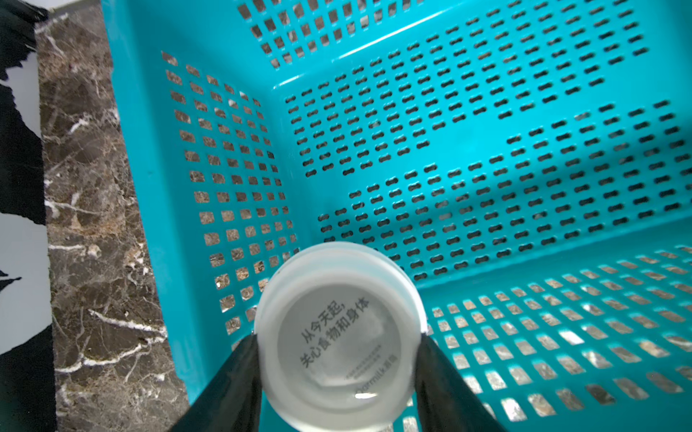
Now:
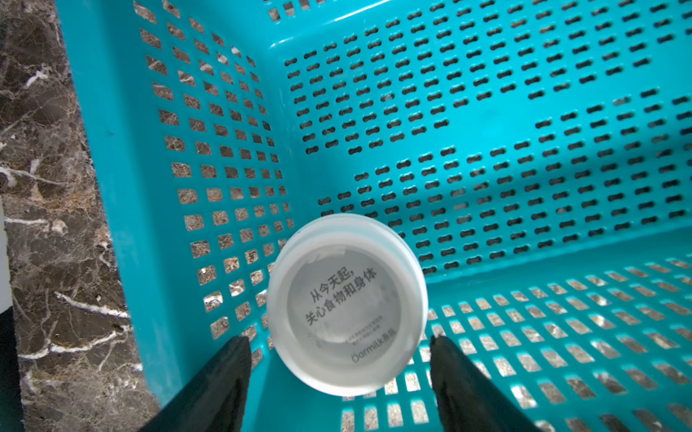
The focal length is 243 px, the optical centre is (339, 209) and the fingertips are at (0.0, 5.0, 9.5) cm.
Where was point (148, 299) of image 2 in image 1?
[178, 301]
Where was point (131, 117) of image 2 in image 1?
[165, 159]
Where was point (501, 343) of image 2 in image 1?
[481, 337]
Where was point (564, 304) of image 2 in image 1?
[541, 301]
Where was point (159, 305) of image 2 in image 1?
[186, 305]
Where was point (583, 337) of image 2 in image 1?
[553, 328]
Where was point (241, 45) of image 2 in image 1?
[248, 90]
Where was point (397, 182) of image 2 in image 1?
[387, 198]
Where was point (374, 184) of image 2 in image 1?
[367, 200]
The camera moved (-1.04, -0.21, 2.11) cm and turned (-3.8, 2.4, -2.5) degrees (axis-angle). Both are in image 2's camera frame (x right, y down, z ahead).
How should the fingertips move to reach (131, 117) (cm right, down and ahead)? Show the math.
Match in image 1: (165, 159)
Lens distortion: small
With the camera's turn undone = (165, 159) rotated by (3.8, -2.4, 2.5) degrees = (149, 132)
Shift in x = 149 - 131 = 18 px
Pixels from centre = 149 - 339 = -190 px
Depth = (focal length * move right - pixels from centre * move ahead) / shift = (243 * (-1.04) - (-190) * 2.11) / 18 = (-252.72 - (-400.9)) / 18 = 148.18 / 18 = 8.2 cm
Right of the camera: about -7.1 cm
Down from the camera: about -2.9 cm
From the fingertips = (right, down, depth) - fingertips = (-7.1, -2.9, 8.2) - (0.0, 5.0, 9.5) = (-7.1, -7.9, -1.3) cm
Between the fingers? no
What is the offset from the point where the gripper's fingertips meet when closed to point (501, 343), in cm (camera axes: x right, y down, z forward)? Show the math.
Match in image 1: (481, 337)
Lens distortion: small
With the camera's turn undone = (481, 337) rotated by (3.8, -2.4, 2.5) degrees = (458, 320)
Shift in x = 458 - 501 = -43 px
Pixels from centre = 458 - 339 = 119 px
Depth = (focal length * move right - pixels from centre * move ahead) / shift = (243 * (-1.04) - 119 * 2.11) / (-43) = (-252.72 - 251.09) / (-43) = -503.81 / (-43) = 11.7 cm
Right of the camera: about 7.8 cm
Down from the camera: about 6.1 cm
From the fingertips = (right, down, depth) - fingertips = (7.8, 6.1, 11.7) - (0.0, 5.0, 9.5) = (7.8, 1.1, 2.2) cm
Between the fingers? no
